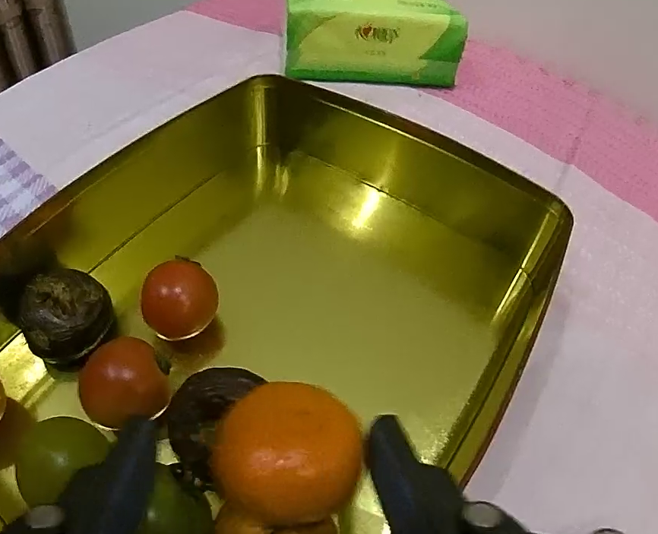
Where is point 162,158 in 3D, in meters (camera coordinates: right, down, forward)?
(-0.076, -0.052, 0.206)

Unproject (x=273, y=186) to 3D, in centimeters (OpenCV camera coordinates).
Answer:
(-2.9, -4.3, 24.5)

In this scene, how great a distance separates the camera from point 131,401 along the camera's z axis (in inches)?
5.53

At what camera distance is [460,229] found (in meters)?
0.229

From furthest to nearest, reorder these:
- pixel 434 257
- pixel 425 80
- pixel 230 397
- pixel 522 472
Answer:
pixel 425 80, pixel 434 257, pixel 522 472, pixel 230 397

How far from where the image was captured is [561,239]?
0.175 metres

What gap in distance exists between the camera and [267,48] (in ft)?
1.211

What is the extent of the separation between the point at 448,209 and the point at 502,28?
29.1 cm

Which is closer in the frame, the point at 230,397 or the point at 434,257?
the point at 230,397

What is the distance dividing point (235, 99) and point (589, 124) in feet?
0.942

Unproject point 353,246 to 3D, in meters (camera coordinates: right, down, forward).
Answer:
(0.012, -0.010, 0.221)

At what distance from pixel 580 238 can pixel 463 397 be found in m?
0.137

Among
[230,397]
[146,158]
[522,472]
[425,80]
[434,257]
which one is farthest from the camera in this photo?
[425,80]

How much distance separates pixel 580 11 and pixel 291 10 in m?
0.264

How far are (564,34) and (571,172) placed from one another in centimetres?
17.5

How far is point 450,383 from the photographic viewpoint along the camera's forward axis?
0.178 m

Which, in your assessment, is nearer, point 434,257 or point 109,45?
point 434,257

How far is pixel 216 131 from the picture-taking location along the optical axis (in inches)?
9.07

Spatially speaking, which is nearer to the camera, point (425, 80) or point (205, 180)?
point (205, 180)

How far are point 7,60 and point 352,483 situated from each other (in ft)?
3.753

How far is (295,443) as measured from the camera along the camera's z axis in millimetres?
102

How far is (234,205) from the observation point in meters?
0.233

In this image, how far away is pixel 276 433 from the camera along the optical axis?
104 mm
